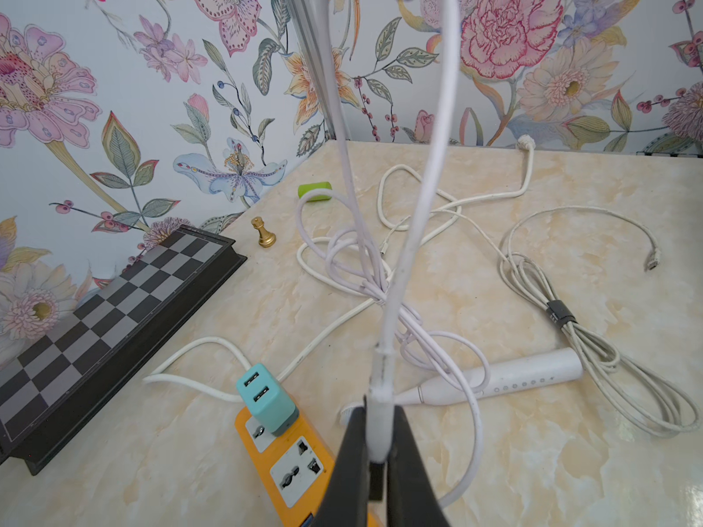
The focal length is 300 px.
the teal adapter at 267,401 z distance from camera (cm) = 23.0
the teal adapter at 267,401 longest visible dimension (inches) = 2.2
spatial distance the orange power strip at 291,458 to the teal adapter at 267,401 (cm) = 5.0
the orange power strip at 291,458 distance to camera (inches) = 9.4
